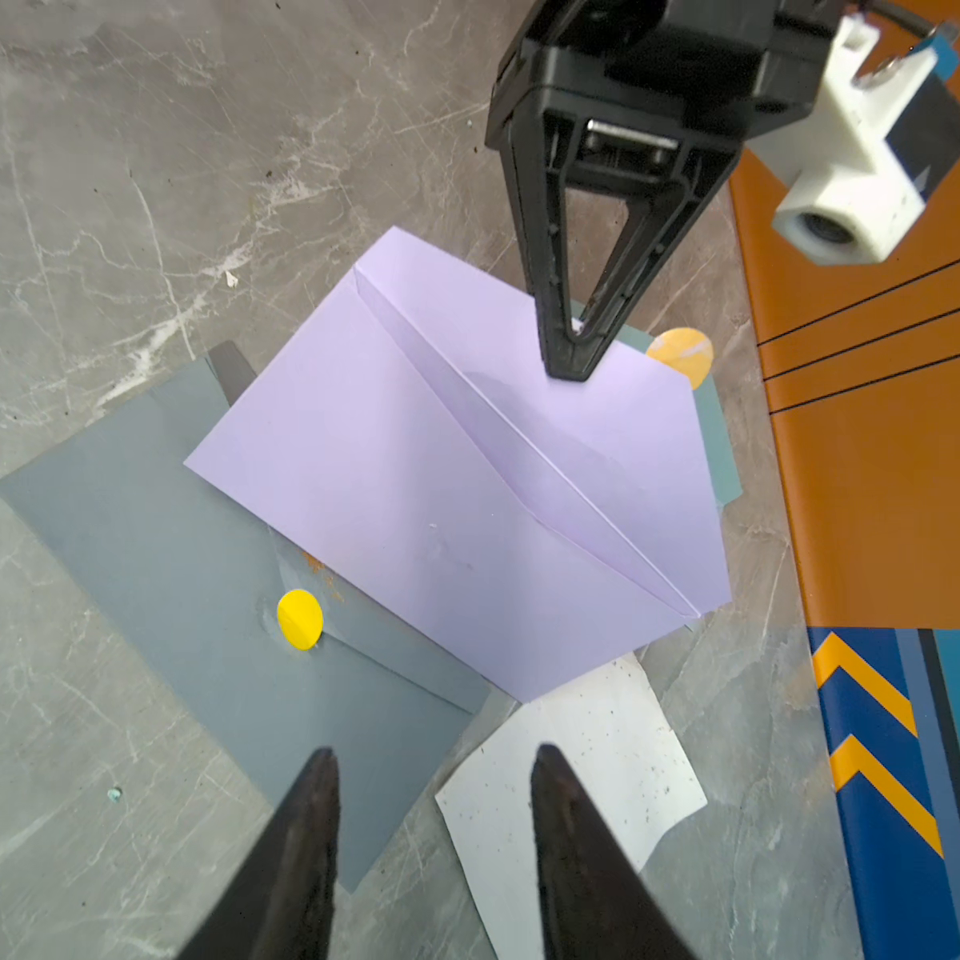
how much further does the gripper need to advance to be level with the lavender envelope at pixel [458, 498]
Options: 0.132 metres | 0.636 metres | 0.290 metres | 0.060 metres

0.132 metres

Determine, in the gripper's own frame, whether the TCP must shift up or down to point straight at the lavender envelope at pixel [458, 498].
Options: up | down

down

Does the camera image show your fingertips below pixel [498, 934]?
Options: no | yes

no

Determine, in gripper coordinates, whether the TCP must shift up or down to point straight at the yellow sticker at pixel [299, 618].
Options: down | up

down

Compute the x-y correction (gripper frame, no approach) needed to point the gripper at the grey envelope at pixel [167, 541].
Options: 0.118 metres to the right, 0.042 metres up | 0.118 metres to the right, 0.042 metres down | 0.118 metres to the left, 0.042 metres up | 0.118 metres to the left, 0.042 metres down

0.118 metres to the left, 0.042 metres down

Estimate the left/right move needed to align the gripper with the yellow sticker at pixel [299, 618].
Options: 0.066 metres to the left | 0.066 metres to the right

0.066 metres to the left

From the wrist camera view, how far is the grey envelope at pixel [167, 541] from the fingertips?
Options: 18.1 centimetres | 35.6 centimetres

18.1 centimetres

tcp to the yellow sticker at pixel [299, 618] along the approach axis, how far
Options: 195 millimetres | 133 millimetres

133 millimetres

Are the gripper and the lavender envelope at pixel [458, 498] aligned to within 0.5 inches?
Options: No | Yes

No

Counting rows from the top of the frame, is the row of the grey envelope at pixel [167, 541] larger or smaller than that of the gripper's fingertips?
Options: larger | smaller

smaller

